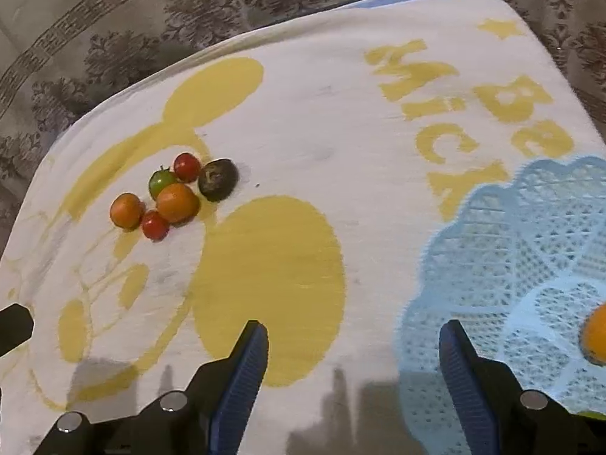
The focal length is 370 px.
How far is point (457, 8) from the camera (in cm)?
37.2
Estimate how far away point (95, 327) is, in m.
0.30
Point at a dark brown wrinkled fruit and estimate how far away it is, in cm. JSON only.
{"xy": [220, 175], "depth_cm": 32.1}
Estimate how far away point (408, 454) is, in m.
0.19
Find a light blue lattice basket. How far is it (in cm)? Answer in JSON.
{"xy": [535, 252], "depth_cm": 21.3}
